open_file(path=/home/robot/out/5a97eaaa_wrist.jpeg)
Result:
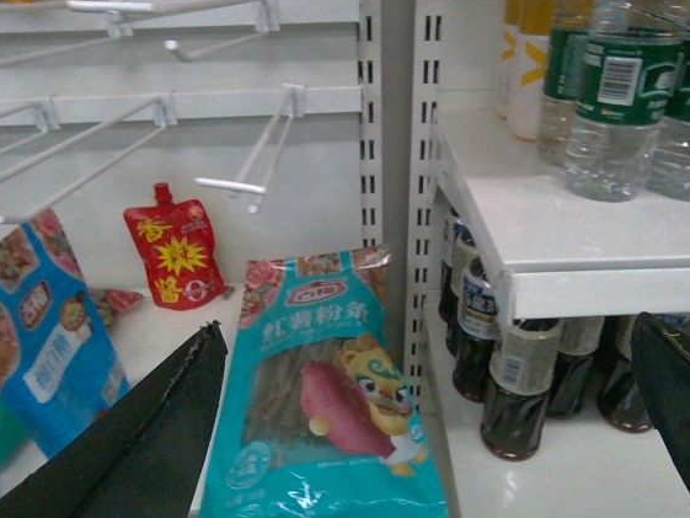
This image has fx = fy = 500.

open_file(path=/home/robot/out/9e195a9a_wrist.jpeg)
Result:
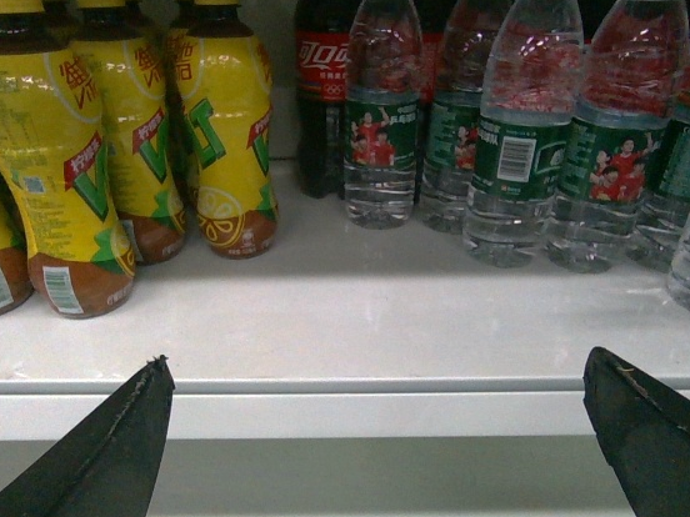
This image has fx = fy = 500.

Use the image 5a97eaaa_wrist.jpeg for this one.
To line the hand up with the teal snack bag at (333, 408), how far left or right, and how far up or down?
Go 0.048 metres left and 0.298 metres down.

